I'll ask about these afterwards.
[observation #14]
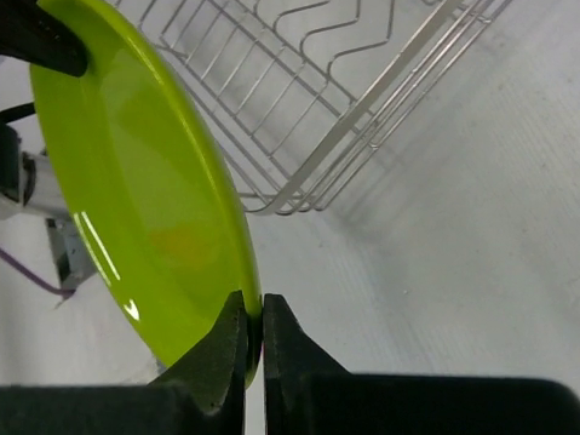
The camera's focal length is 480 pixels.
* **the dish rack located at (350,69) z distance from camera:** 39.7 cm.
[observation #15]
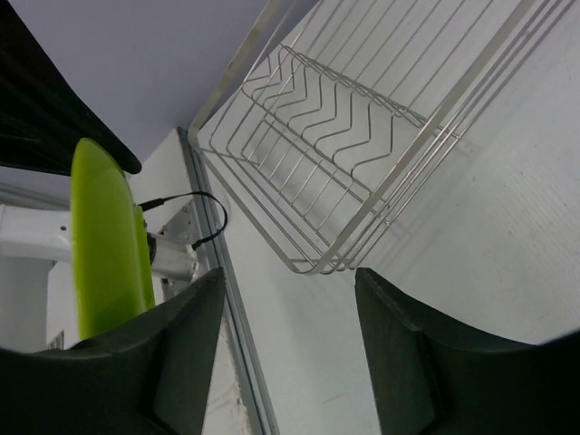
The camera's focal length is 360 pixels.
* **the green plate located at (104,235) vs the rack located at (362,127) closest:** The green plate.
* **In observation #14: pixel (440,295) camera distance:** 33.4 cm.
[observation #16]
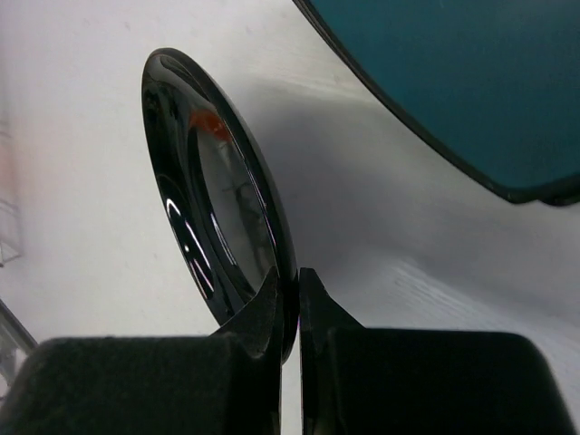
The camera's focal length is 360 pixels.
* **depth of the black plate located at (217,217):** 19.4 cm.
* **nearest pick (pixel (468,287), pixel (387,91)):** Pixel (387,91).
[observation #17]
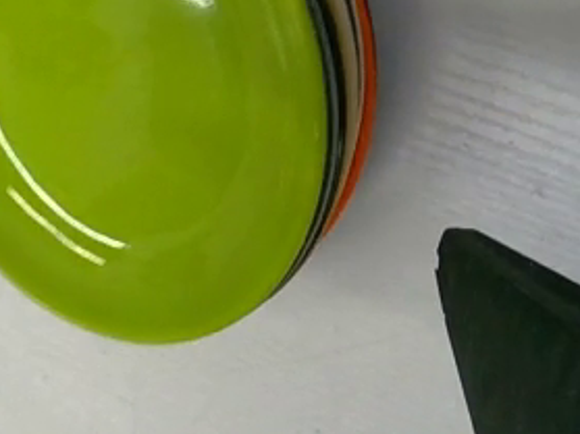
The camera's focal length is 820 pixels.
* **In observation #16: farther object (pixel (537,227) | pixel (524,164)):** Pixel (537,227).
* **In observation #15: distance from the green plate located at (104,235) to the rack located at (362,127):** 39.0 cm.
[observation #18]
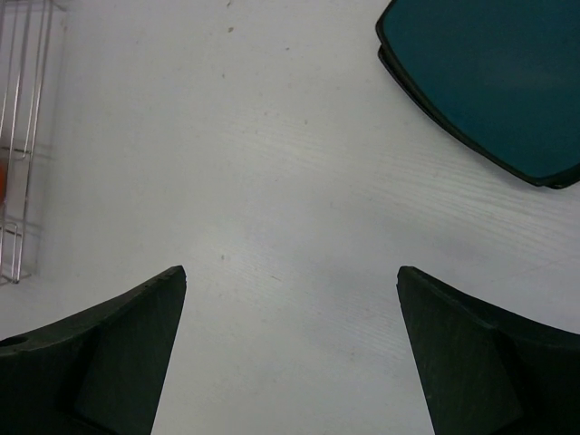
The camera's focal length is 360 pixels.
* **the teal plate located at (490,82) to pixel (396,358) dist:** 22.2 cm.
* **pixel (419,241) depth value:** 28.6 cm.
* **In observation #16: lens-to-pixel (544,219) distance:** 14.6 cm.
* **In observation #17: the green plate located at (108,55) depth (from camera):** 21.0 cm.
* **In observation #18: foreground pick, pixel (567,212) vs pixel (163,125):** Pixel (567,212).
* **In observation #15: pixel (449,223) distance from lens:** 35.3 cm.
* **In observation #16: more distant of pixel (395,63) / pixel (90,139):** Pixel (90,139).
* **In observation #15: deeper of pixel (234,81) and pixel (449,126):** Pixel (234,81).
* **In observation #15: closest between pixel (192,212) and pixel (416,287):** Pixel (416,287).
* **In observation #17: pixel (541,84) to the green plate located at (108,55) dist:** 11.2 cm.
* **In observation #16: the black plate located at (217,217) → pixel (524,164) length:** 14.2 cm.
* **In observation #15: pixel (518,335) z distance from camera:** 29.6 cm.
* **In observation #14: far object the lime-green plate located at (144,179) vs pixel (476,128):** Pixel (476,128).
